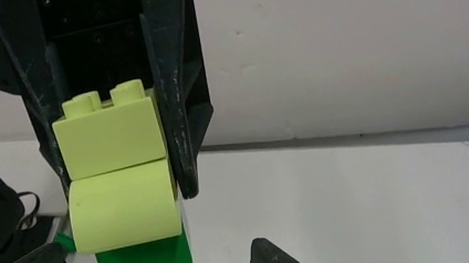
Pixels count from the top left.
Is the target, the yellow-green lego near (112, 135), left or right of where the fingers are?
I'd say left.
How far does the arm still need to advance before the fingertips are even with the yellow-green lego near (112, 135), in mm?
18 mm in the pointing direction.
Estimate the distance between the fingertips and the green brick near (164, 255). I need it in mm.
approx 8 mm
